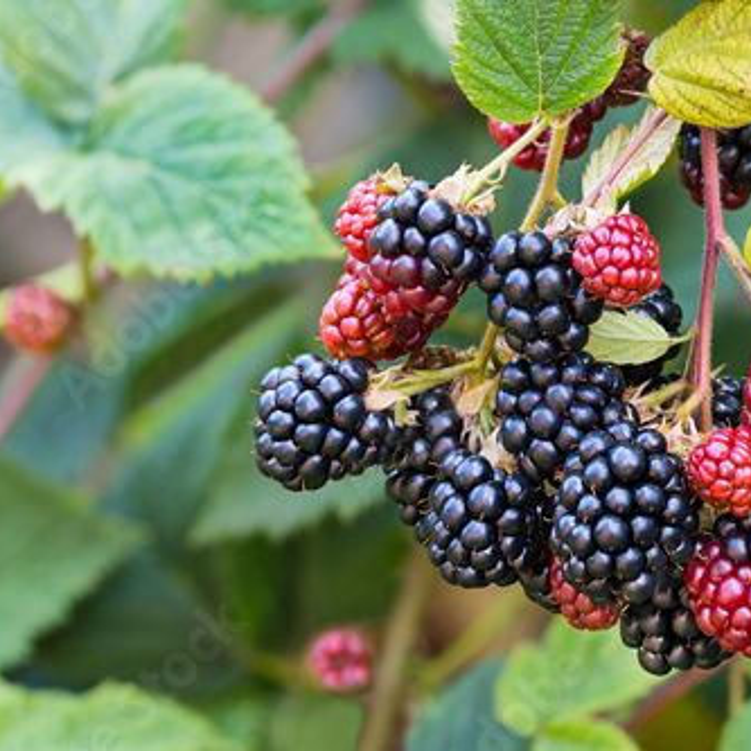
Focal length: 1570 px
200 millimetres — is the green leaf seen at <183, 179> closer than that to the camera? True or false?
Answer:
False.
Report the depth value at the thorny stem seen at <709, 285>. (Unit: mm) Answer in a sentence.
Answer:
The depth is 213 millimetres.
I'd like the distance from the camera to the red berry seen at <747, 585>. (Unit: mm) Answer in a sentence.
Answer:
It's 199 millimetres away.
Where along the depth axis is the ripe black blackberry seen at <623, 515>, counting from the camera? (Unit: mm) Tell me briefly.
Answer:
198 millimetres or so.
